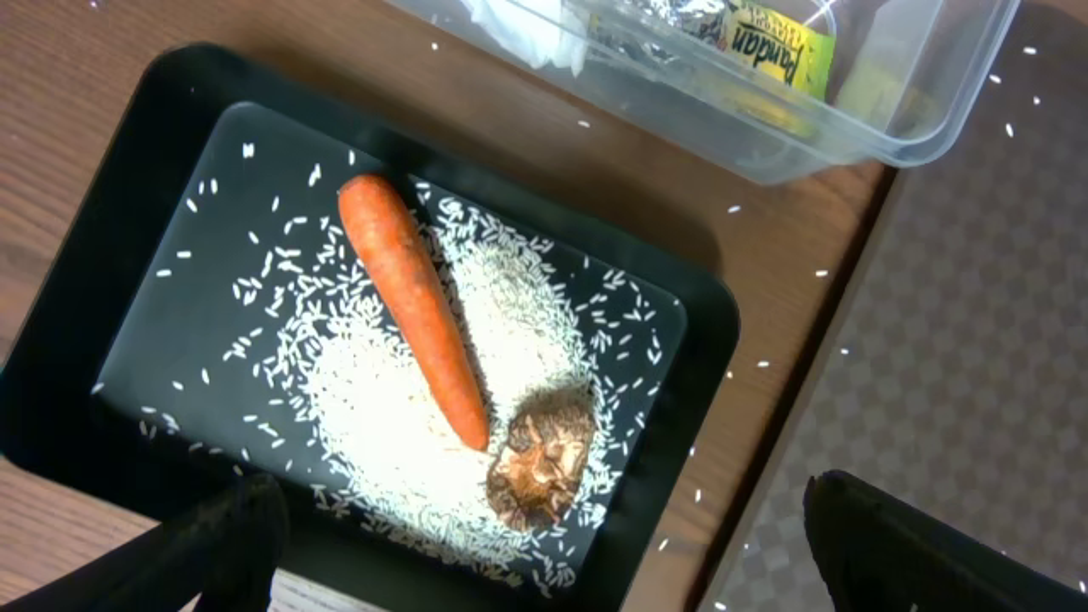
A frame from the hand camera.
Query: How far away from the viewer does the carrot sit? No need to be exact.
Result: ~238 mm.
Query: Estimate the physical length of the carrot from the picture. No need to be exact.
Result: ~132 mm.
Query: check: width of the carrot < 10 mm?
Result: Nope.
